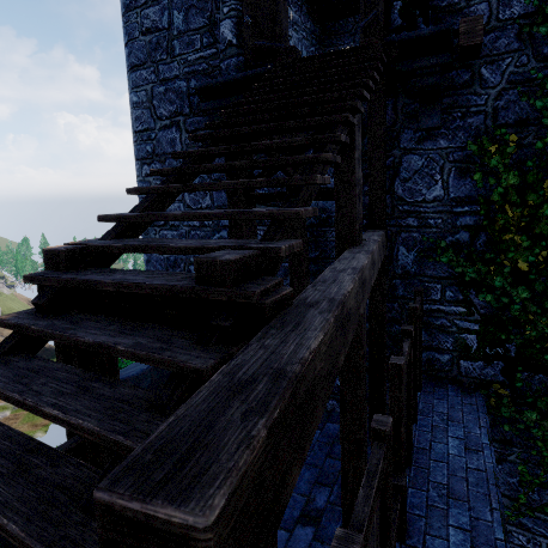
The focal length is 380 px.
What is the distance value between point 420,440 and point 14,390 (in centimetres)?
486

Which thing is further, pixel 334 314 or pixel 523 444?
pixel 523 444

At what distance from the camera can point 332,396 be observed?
25.6 ft

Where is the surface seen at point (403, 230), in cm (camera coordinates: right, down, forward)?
(220, -75, 649)

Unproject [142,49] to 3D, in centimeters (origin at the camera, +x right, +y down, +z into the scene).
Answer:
(-301, -514, 845)

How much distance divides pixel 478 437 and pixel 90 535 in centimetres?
527

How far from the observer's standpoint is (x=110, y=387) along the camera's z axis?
1.92m

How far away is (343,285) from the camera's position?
255 centimetres

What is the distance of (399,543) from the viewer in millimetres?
3751

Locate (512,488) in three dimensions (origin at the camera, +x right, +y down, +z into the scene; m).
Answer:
(3.88, 3.48, 6.49)

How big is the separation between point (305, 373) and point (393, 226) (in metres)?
5.60

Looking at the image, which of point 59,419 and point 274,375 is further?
point 59,419

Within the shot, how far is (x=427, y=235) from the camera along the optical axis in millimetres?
6319

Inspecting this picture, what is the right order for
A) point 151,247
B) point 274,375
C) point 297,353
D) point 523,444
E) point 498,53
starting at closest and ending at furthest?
point 274,375
point 297,353
point 151,247
point 498,53
point 523,444

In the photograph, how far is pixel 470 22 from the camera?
4.84 m

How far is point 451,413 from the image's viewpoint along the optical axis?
5.79 metres

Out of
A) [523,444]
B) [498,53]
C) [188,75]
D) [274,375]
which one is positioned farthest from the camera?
[188,75]

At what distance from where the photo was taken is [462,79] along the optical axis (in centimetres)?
563

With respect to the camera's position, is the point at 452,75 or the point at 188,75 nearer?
the point at 452,75

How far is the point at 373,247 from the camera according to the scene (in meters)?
4.25

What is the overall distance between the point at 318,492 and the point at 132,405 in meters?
4.96

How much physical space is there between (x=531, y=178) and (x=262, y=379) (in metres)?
5.71

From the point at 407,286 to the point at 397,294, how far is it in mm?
227
